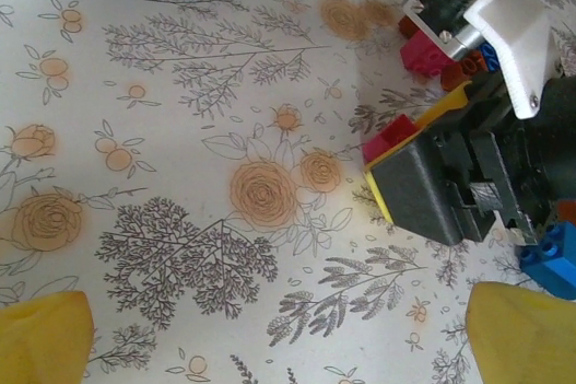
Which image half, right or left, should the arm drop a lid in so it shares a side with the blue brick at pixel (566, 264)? right
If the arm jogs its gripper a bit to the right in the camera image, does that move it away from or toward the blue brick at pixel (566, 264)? toward
